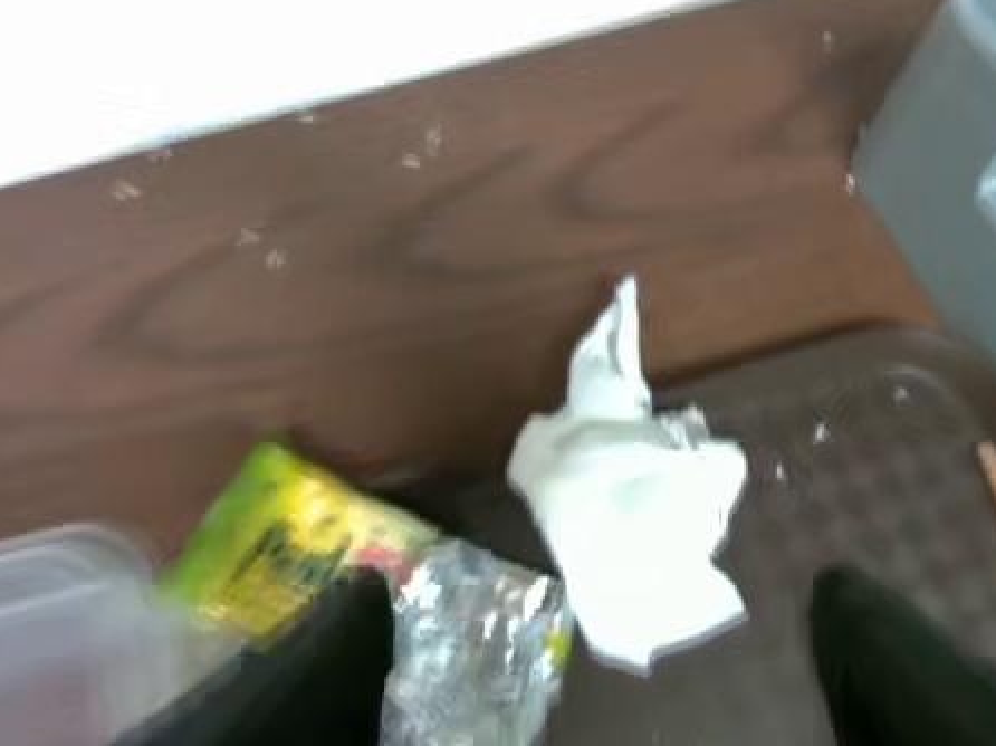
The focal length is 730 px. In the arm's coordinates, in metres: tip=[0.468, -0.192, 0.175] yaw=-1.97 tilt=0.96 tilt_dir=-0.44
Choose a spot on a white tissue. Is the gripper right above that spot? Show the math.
White tissue: pixel (626, 479)
Where the gripper would land: (570, 687)
Gap right in the picture ≈ 0.017 m
Gap up in the picture ≈ 0.063 m
Picture right, in the arm's axes = (cos(yaw), sin(yaw)) = (cos(-1.97), sin(-1.97)) = (-0.389, -0.921)
Picture up, in the arm's axes = (-sin(yaw), cos(yaw)) = (0.921, -0.389)
Move = gap right × picture right + gap up × picture up = 0.017 × (-0.389, -0.921) + 0.063 × (0.921, -0.389) = (0.051, -0.040) m
Goal = tip + move = (0.468, -0.192) + (0.051, -0.040) = (0.519, -0.232) m
Length of the move = √(0.051² + (-0.040)²) = 0.065 m
Lined up (within 0.02 m)? 0.065 ≥ 0.02, so no
